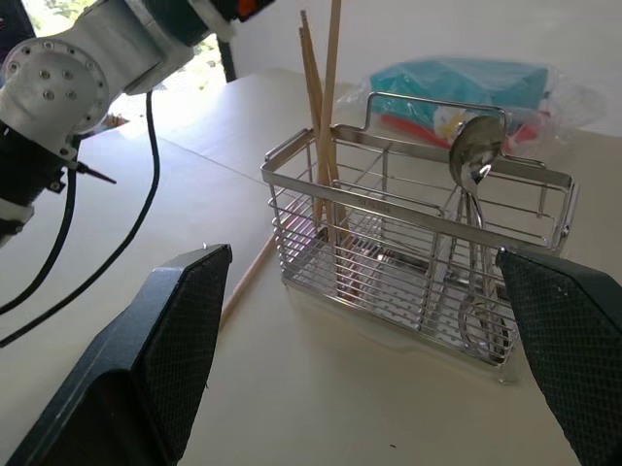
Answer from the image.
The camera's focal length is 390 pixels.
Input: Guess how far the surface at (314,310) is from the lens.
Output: 35.7 centimetres.
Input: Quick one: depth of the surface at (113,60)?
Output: 25.6 centimetres.
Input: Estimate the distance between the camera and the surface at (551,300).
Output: 7.8 centimetres.
